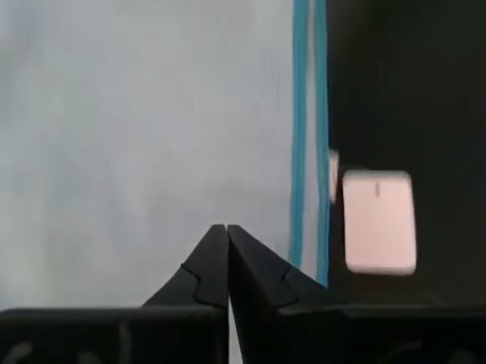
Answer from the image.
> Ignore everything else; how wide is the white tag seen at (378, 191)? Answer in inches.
about 1.5 in
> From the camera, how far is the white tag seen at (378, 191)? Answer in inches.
about 7.3 in
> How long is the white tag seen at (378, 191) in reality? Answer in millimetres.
about 57 mm
